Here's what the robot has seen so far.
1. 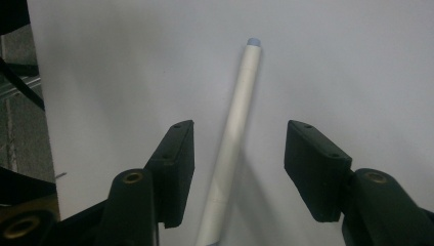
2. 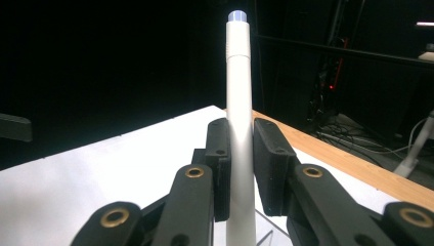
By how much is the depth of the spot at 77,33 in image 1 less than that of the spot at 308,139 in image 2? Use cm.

30.7 centimeters.

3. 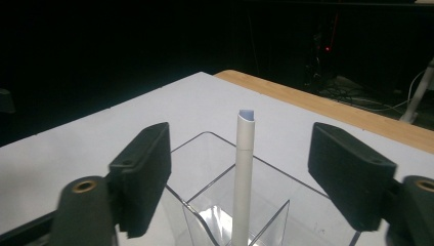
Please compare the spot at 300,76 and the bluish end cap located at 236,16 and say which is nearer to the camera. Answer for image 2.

The bluish end cap located at 236,16.

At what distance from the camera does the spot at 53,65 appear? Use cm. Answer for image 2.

Approximately 60.9 centimeters.

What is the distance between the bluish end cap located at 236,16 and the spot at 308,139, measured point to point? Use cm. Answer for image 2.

Approximately 45.7 centimeters.

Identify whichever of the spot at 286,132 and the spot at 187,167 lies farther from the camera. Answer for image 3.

The spot at 286,132.

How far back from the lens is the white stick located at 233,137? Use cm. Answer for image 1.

Approximately 14.6 centimeters.

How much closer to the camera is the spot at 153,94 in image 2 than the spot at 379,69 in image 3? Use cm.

61.9 centimeters.

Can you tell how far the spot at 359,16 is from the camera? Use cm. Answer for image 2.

Approximately 150.9 centimeters.

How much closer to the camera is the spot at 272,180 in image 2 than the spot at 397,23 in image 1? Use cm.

9.9 centimeters.

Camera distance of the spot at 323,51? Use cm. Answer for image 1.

Approximately 17.3 centimeters.

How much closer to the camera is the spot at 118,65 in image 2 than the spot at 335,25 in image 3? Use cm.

99.0 centimeters.

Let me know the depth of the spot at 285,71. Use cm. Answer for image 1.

Approximately 17.0 centimeters.

